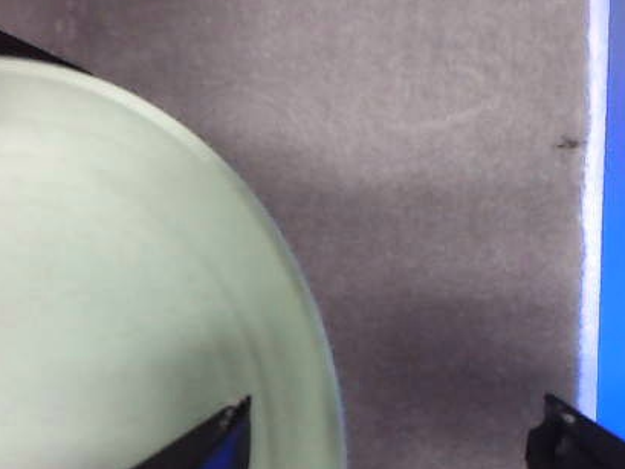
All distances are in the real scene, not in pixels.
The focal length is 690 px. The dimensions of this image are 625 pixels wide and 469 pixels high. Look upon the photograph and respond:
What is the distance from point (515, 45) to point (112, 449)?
0.216 metres

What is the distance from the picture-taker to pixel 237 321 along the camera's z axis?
5.66 inches

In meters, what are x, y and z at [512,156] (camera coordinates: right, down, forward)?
(0.080, -0.031, 0.273)

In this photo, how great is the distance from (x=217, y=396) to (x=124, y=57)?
11.19 inches

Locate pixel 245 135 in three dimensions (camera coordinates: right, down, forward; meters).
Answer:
(-0.031, -0.047, 0.342)

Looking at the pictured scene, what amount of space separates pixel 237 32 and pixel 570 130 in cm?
17.3

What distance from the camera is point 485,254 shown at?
27.2 cm

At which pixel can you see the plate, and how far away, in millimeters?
(48, 297), 162 millimeters

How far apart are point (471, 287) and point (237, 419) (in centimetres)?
17.0

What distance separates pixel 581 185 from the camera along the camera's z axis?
0.258 metres

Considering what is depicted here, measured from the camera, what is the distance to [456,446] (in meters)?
0.265

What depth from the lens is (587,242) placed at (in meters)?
0.254

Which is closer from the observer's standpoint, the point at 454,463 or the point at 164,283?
the point at 164,283

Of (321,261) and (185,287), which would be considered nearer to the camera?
(185,287)

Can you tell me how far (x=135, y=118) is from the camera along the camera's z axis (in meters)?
0.147

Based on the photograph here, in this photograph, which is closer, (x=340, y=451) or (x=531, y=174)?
(x=340, y=451)

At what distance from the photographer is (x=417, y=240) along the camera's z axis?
0.945ft

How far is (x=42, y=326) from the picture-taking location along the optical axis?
0.162m
